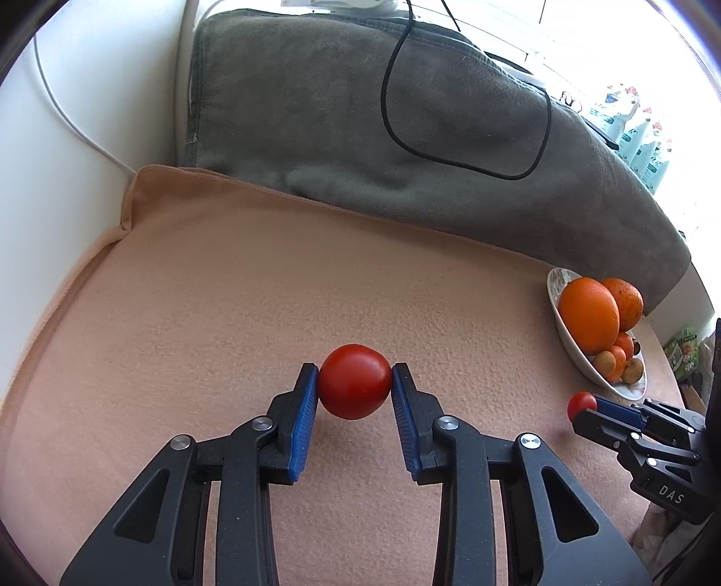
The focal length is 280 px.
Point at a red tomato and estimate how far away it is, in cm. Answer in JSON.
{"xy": [354, 377], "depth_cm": 10.7}
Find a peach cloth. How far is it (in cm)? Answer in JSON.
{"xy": [229, 286], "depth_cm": 17.4}
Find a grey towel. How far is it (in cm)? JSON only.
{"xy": [286, 96], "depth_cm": 18.9}
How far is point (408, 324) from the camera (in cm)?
18.7
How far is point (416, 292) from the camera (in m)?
0.210
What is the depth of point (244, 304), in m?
0.167
